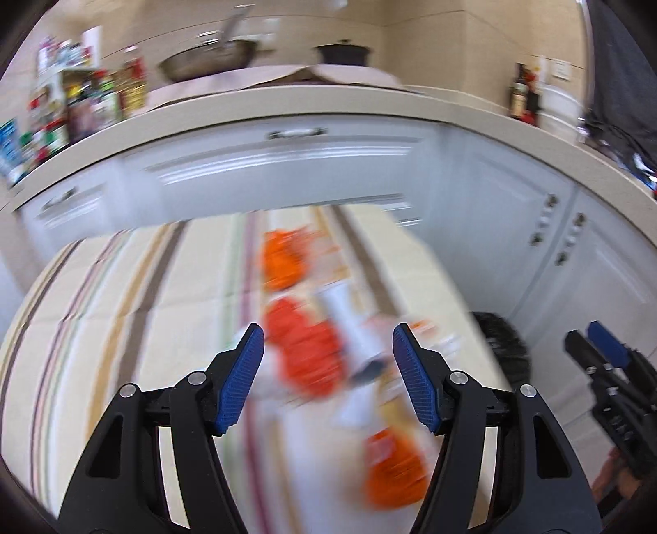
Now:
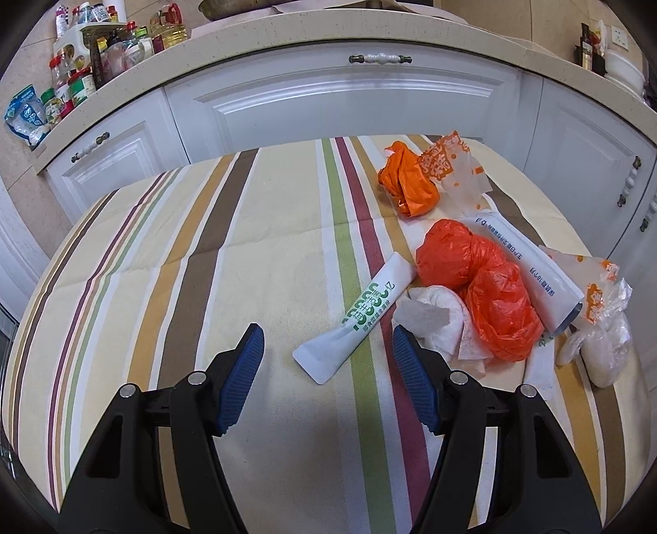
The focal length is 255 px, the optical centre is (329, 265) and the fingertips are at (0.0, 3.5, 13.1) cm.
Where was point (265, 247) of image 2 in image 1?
[182, 311]
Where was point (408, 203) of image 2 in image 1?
[275, 280]
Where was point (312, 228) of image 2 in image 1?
[212, 298]
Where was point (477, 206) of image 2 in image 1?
[335, 276]
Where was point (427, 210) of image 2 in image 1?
[292, 283]
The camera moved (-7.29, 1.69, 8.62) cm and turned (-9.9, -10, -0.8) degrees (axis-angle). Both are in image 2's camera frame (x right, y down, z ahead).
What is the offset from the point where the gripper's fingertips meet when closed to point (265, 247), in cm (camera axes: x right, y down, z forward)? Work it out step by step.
Same point in image 1: (182, 311)
Lens distortion: too large to triangulate
Estimated depth ≈ 19.7 cm
Right of the camera ≈ -5.1 cm
Down from the camera ≈ -1.5 cm
From the fingertips = (right, down, depth) - fingertips = (-5.1, -1.5, 19.7) - (0.0, 3.5, 13.1) = (-5.1, -5.0, 6.6) cm
Between the fingers? no
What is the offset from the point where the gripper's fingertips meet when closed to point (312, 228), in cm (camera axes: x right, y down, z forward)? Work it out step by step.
Same point in image 1: (212, 298)
Lens distortion: too large to triangulate
Estimated depth ≈ 20.6 cm
Right of the camera = (x - centre x) × depth / focal length = (312 - 329) × 20.6 / 255 = -1.4 cm
Down from the camera = (y - centre y) × depth / focal length = (228 - 265) × 20.6 / 255 = -3.0 cm
From the fingertips = (right, down, depth) - fingertips = (-1.4, -3.0, 20.6) - (0.0, 3.5, 13.1) = (-1.4, -6.5, 7.5) cm
Between the fingers? no
